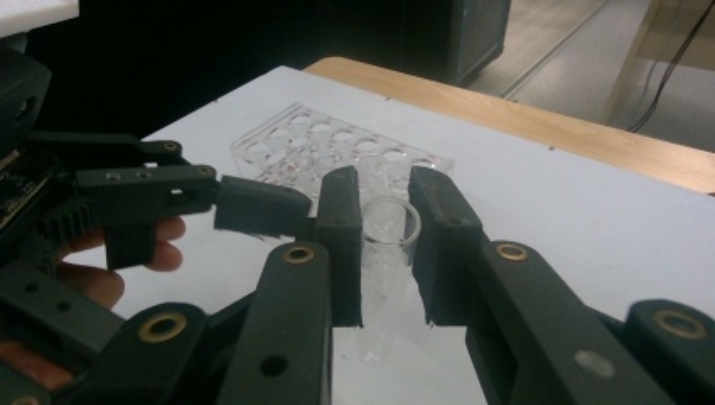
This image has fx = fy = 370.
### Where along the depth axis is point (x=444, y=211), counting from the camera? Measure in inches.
3.2 in

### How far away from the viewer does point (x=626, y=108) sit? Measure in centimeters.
157.4 cm

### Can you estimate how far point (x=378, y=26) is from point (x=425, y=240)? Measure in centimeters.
138.1 cm

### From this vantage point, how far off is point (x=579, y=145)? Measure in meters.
0.398 m

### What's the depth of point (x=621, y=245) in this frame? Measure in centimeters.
27.5 cm

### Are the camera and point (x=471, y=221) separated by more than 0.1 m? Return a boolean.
false

